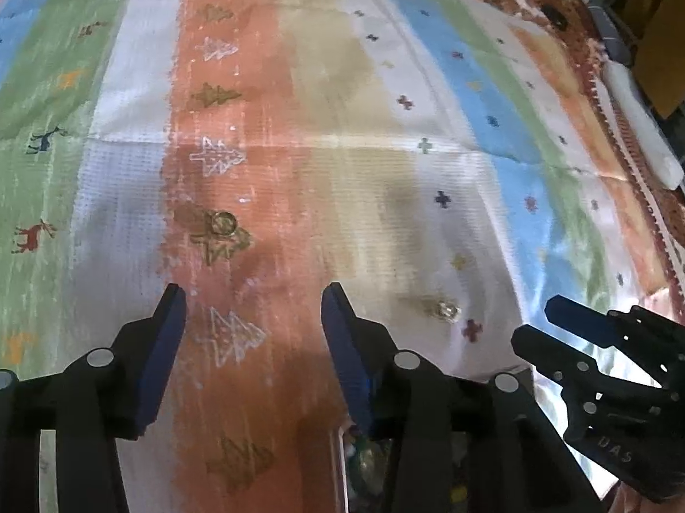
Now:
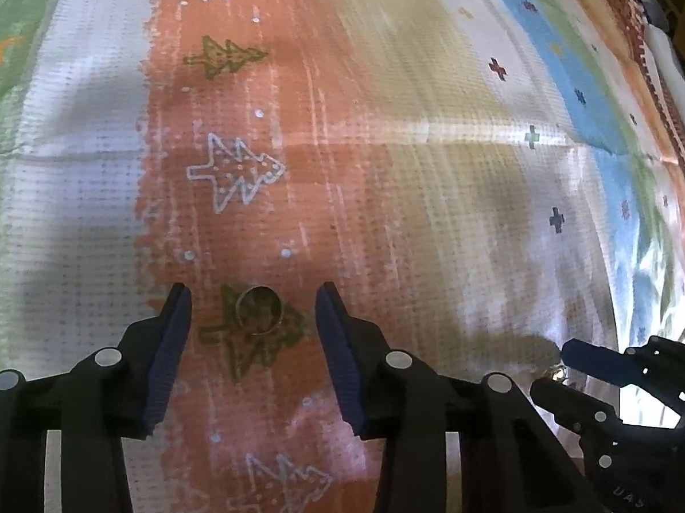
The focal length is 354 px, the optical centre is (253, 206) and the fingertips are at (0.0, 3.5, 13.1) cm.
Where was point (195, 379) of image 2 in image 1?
[186, 260]
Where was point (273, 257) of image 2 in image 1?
[235, 201]
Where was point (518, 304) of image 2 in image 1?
[404, 248]
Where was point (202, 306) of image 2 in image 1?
[193, 224]
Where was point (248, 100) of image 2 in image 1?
[227, 120]
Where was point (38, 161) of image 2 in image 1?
[104, 142]
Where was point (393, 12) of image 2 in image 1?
[329, 66]
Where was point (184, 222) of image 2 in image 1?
[186, 181]
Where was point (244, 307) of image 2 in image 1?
[216, 224]
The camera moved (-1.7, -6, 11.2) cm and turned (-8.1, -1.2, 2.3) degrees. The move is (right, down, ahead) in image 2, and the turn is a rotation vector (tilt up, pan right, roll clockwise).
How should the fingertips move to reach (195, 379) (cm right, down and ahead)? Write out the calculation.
Same point in image 1: (186, 260)
Lens distortion: too large to triangulate
Depth by eye ≈ 11.9 cm
Right of the camera ≈ -2.1 cm
Down from the camera ≈ 6.4 cm
From the fingertips = (right, down, depth) − fingertips = (-2.1, 6.4, 11.9) − (0.0, 3.5, 13.1) = (-2.1, 2.9, -1.2) cm
Between the fingers? no
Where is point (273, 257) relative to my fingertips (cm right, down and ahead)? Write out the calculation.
Same point in image 1: (235, 201)
Lens distortion: small
With the camera's turn undone = (235, 201) rotated by (8.1, 1.2, -2.3) degrees = (241, 151)
Shift in y = 151 − 257 = -106 px
Pixels from centre = 151 − 206 = -55 px
Depth = (focal length × move down − pixels from centre × move ahead) ÷ shift = (354 × (-6) − (-55) × 11.2) ÷ (-106) = (-2124 − (-616)) ÷ (-106) = -1508 ÷ (-106) = 14.2 cm
Right of the camera = (x − centre x) × depth ÷ focal length = (273 − 253) × 14.2 ÷ 354 = 0.8 cm
Down from the camera = (y − centre y) × depth ÷ focal length = (257 − 206) × 14.2 ÷ 354 = 2.0 cm
From the fingertips = (right, down, depth) − fingertips = (0.8, 2.0, 14.2) − (0.0, 3.5, 13.1) = (0.8, -1.5, 1.1) cm
Between the fingers? maybe
